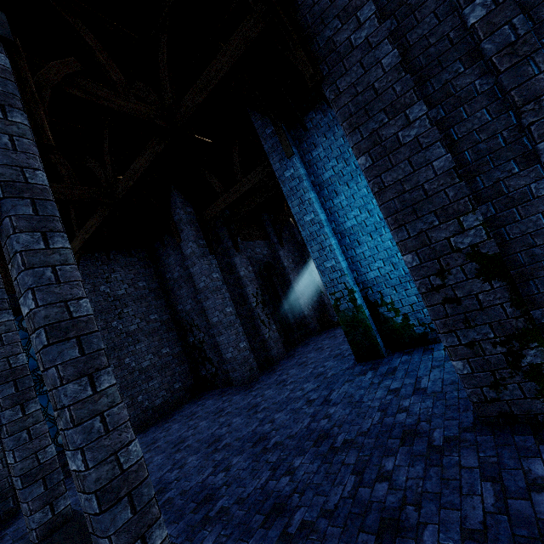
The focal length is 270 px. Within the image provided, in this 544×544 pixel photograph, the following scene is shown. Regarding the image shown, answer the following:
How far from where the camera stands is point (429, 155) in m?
3.47

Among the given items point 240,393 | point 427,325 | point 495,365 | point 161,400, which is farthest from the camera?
point 161,400

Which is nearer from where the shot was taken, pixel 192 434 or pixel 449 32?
pixel 449 32

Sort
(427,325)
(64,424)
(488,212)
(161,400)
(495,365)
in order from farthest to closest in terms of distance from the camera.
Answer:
(161,400), (427,325), (488,212), (495,365), (64,424)

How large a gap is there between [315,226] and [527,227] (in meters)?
4.93

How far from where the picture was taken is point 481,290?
132 inches

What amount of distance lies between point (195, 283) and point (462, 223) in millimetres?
9521

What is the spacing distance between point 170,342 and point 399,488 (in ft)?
35.3

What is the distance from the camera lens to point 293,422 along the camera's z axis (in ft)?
19.1

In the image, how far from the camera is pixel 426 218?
3.58m

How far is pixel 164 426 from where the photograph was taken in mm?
9406

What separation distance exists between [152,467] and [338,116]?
8.27 metres

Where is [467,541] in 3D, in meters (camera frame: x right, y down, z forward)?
(1.68, 2.32, 2.33)

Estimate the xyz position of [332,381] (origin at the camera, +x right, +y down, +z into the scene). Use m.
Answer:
(1.62, 2.90, 7.23)

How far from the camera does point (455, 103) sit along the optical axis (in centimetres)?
365

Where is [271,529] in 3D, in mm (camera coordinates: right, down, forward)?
(-5, 3120, 3301)

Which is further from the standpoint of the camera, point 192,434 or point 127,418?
point 192,434

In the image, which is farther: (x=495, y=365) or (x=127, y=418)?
(x=495, y=365)

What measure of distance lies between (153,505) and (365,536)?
218 cm

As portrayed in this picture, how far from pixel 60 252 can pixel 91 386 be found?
1504mm

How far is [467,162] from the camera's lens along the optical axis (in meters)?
3.66

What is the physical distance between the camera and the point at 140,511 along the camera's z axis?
2.70 meters

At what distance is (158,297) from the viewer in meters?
12.4
